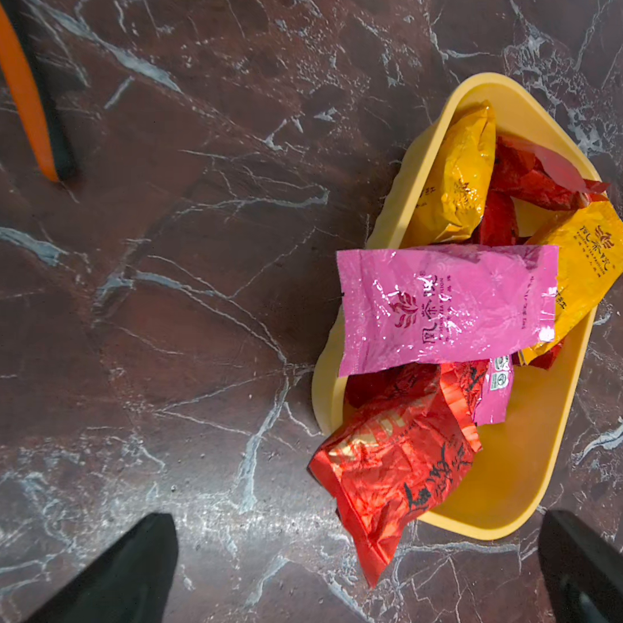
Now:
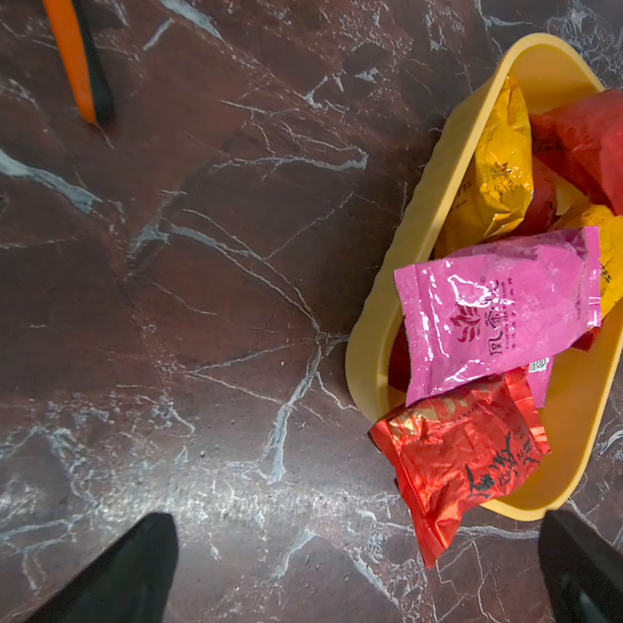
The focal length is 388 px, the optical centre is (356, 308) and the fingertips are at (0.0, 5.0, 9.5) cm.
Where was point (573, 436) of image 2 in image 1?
[538, 449]
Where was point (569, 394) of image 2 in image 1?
[531, 410]
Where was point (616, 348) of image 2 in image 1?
[576, 364]
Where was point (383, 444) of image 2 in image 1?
[322, 474]
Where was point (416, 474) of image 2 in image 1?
[357, 498]
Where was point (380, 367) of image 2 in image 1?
[337, 385]
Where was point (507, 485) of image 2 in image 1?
[443, 494]
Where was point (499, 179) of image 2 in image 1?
[459, 194]
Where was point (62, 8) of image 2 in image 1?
[21, 75]
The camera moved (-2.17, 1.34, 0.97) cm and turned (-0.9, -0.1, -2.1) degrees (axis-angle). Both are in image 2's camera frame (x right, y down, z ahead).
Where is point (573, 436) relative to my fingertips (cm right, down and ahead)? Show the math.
Same point in image 1: (538, 449)
Lens distortion: small
Without the rotation = (538, 449) rotated by (0.9, 0.1, 2.1) degrees = (533, 449)
Shift in x = 533 - 573 = -40 px
Pixels from centre = 533 - 356 = 177 px
Depth = (focal length * move right - pixels from centre * move ahead) / shift = (388 * (-2.17) - 177 * 0.97) / (-40) = (-841.96 - 171.69) / (-40) = -1013.65 / (-40) = 25.3 cm
Right of the camera: about 14.2 cm
Down from the camera: about 7.8 cm
Offset = (right, down, depth) - fingertips = (14.2, 7.8, 25.3) - (0.0, 5.0, 9.5) = (14.2, 2.8, 15.8) cm
If I closed now, would that point be between the fingertips? no
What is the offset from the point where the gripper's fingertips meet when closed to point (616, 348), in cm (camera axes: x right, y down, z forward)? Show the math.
Same point in image 1: (576, 364)
Lens distortion: small
Without the rotation = (576, 364) rotated by (0.9, 0.1, 2.1) degrees = (574, 366)
Shift in x = 574 - 616 = -42 px
Pixels from centre = 574 - 356 = 218 px
Depth = (focal length * move right - pixels from centre * move ahead) / shift = (388 * (-2.17) - 218 * 0.97) / (-42) = (-841.96 - 211.46) / (-42) = -1053.42 / (-42) = 25.1 cm
Right of the camera: about 16.9 cm
Down from the camera: about 2.4 cm
Offset = (right, down, depth) - fingertips = (16.9, 2.4, 25.1) - (0.0, 5.0, 9.5) = (16.9, -2.6, 15.6) cm
If I closed now, would that point be between the fingertips? no
